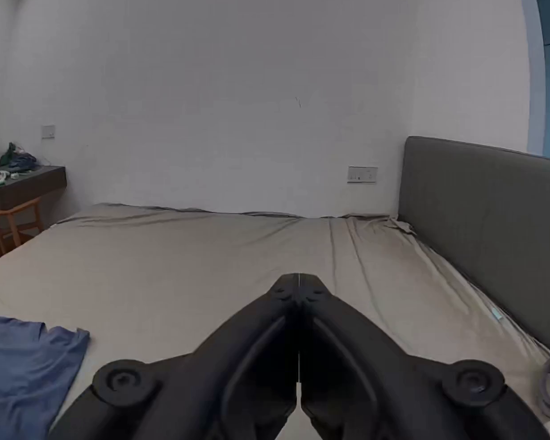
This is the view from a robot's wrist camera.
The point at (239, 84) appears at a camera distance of 121.5 cm.
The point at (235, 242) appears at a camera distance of 114.5 cm.
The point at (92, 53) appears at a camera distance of 111.9 cm.
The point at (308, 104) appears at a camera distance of 125.0 cm.
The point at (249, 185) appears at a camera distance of 142.7 cm.
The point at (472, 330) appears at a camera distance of 55.5 cm.
